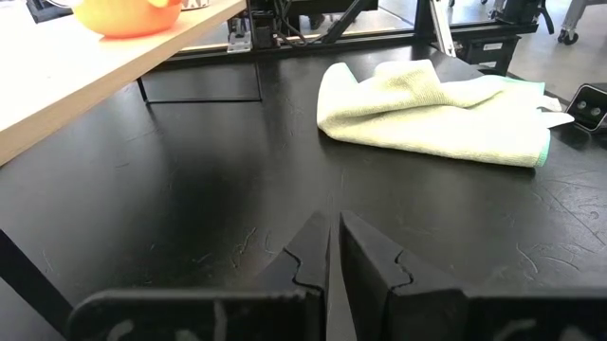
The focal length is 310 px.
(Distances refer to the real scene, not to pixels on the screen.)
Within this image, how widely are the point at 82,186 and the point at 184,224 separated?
0.497 ft

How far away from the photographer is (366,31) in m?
0.727

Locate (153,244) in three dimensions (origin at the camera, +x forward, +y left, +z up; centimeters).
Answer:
(26.4, 13.2, -6.2)

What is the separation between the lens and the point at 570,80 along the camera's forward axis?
217.6 centimetres

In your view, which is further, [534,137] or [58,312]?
[534,137]

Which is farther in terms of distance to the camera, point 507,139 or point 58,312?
point 507,139

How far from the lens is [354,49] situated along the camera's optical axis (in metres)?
0.682

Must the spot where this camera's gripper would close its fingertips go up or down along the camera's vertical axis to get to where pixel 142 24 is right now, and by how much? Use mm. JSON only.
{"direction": "up", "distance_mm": 140}

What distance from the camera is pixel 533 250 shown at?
0.238 meters

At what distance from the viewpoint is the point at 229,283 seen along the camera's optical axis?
230mm

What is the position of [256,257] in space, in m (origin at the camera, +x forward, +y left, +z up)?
(0.248, 0.040, -0.068)

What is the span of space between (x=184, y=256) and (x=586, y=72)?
309.9 cm

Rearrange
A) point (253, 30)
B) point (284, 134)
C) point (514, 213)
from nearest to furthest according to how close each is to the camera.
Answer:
point (514, 213) → point (284, 134) → point (253, 30)

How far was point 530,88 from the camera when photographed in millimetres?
423

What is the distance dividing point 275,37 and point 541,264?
64.0 centimetres

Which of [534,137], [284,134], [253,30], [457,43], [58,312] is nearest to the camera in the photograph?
[58,312]

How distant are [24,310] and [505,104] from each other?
1.777 ft

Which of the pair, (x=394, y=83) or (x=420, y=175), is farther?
(x=394, y=83)

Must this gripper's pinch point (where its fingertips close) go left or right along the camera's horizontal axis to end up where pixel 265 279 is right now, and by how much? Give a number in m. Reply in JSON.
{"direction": "left", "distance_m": 0.018}

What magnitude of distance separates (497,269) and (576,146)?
8.94 inches

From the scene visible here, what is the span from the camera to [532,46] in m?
2.801

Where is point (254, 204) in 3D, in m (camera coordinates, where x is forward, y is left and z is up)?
(0.297, 0.050, -0.030)

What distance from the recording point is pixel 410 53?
64.2 cm

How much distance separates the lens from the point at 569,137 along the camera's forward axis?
0.359 metres

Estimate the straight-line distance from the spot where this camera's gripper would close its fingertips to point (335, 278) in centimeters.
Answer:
13.4

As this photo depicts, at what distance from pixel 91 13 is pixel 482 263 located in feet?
1.170

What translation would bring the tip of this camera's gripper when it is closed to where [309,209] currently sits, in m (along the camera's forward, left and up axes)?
(0.178, 0.007, -0.015)
